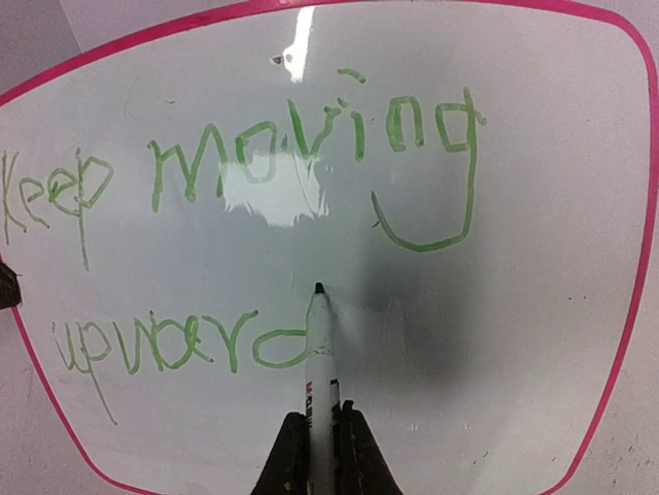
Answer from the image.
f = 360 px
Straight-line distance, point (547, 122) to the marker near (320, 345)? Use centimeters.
11.5 centimeters
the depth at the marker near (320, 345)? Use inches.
4.3 inches
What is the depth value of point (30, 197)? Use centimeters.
13.6 centimeters
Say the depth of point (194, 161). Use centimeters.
12.5 centimeters
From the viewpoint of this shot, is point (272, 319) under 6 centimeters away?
no
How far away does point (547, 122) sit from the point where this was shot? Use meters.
0.108 meters
